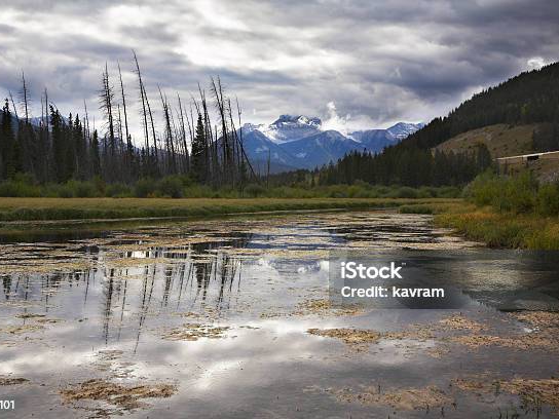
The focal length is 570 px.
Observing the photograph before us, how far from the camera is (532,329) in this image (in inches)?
454

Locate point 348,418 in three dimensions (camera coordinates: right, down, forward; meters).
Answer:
(0.85, 2.56, 7.02)

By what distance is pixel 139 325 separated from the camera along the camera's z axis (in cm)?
1173

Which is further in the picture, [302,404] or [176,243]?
[176,243]

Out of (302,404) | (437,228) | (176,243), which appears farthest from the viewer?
(437,228)

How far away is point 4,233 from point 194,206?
22.5 meters

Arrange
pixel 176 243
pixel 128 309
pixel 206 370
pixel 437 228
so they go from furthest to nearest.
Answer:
pixel 437 228 → pixel 176 243 → pixel 128 309 → pixel 206 370

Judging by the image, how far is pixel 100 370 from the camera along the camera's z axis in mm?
8770

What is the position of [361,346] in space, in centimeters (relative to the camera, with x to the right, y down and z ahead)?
(146, 245, 1025)

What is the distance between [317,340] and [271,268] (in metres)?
9.18

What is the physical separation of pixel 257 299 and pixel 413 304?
12.7 feet

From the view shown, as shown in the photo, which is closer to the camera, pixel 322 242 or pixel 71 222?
pixel 322 242

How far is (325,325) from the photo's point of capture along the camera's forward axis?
39.0 feet

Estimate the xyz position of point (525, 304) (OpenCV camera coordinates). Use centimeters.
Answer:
(596, 230, 1394)

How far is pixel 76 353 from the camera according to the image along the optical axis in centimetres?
964

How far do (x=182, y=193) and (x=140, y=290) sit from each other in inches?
2085

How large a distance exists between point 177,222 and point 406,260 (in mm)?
24711

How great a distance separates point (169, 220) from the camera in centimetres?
4483

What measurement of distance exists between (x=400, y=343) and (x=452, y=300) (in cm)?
452

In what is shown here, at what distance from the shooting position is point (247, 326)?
11672 mm

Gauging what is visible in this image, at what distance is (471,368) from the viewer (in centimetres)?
905

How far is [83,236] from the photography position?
30.5 meters
